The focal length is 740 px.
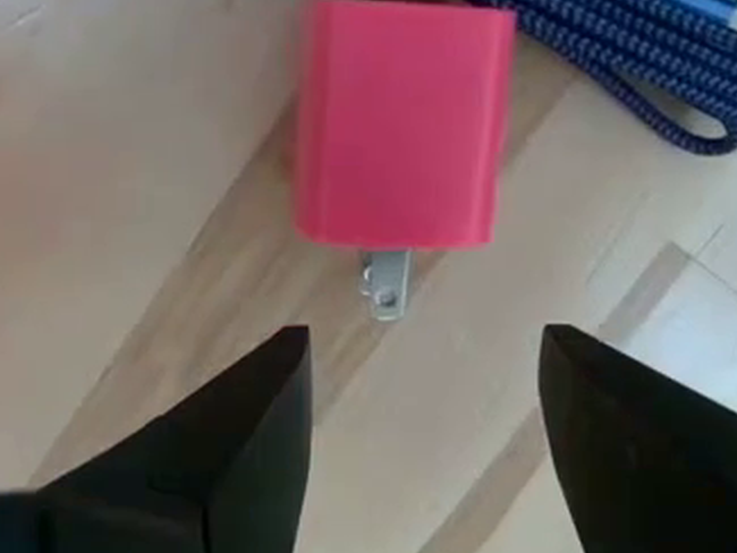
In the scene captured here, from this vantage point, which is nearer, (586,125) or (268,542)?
(268,542)

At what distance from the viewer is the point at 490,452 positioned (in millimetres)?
186

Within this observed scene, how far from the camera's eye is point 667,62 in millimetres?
134

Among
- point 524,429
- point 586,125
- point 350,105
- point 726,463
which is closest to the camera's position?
point 726,463

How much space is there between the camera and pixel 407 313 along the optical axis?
16.6 centimetres

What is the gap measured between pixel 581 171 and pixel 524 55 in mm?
30

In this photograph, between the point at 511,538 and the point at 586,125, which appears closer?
the point at 586,125

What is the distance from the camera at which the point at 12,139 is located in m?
0.134

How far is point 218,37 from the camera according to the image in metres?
0.135

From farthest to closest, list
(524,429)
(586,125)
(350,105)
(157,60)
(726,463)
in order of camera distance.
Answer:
(524,429), (586,125), (157,60), (350,105), (726,463)

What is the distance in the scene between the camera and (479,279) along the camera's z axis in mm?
166

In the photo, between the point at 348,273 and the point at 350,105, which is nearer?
the point at 350,105

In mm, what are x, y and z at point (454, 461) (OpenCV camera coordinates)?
(21, 45, 184)

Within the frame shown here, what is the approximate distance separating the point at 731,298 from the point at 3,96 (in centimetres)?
17.0

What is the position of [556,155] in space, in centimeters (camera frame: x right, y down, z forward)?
(4.1, -2.6, 15.9)

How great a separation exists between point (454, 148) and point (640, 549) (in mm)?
64

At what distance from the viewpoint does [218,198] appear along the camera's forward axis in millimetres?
146

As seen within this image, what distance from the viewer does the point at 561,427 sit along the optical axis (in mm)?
98

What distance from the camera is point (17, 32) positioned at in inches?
5.01

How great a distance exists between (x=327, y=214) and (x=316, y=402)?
64 millimetres

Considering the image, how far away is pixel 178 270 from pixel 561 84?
8.9 cm

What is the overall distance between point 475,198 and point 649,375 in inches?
1.74

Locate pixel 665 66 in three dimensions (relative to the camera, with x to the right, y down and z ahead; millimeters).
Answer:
(56, -39, 135)
